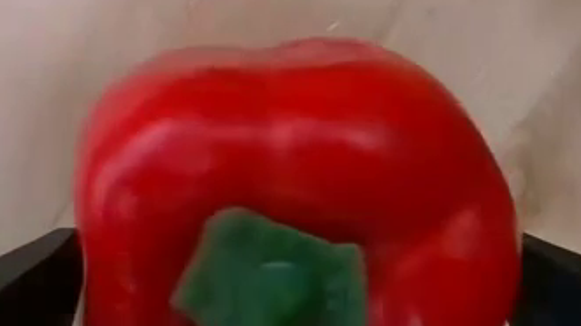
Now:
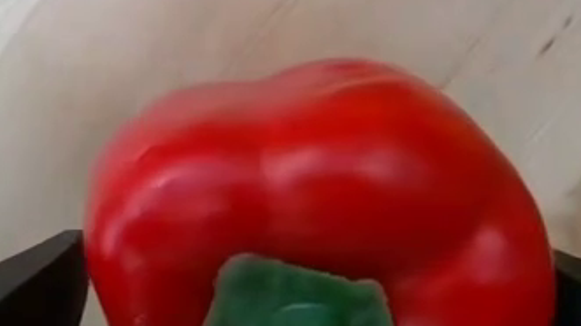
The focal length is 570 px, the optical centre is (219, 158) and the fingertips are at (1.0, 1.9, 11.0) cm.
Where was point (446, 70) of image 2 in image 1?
[385, 16]
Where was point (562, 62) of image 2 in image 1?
out of view
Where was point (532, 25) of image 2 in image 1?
out of view
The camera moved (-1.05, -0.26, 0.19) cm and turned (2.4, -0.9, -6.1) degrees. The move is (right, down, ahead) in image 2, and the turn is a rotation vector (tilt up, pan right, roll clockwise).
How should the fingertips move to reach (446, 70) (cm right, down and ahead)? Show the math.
In image 1: (385, 16)
Lens distortion: small
Corrected for the turn = (385, 16) rotated by (-2.4, 0.9, 6.1) degrees = (406, 59)
Shift in x = 406 - 446 = -40 px
Pixels from centre = 406 - 219 = 187 px
Depth = (focal length · move right - pixels from centre · move ahead) / shift = (570 · (-1.05) - 187 · 0.19) / (-40) = (-598.5 - 35.53) / (-40) = -634.03 / (-40) = 15.9 cm
Right of the camera = (x - centre x) · depth / focal length = (446 - 219) · 15.9 / 570 = 6.3 cm
Down from the camera = (y - centre y) · depth / focal length = (70 - 158) · 15.9 / 570 = -2.5 cm
Offset = (right, down, depth) - fingertips = (6.3, -2.5, 15.9) - (1.0, 1.9, 11.0) = (5.3, -4.4, 4.9) cm
Is that point where the fingertips would close? no
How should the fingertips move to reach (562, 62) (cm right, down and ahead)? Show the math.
In image 1: out of view, so can't triangulate
Depth ≈ 15.1 cm
Right of the camera = (x - centre x) · depth / focal length = (562 - 219) · 15.1 / 570 = 9.1 cm
Down from the camera = (y - centre y) · depth / focal length = (62 - 158) · 15.1 / 570 = -2.5 cm
Offset = (right, down, depth) - fingertips = (9.1, -2.5, 15.1) - (1.0, 1.9, 11.0) = (8.1, -4.4, 4.1) cm
Is that point where the fingertips would close? no
